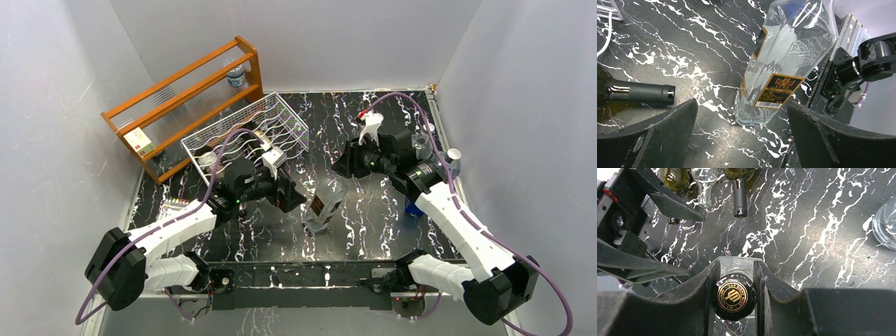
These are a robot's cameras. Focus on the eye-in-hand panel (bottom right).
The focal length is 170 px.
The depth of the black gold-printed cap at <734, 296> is 11 centimeters.
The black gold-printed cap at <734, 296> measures 3 centimeters across.
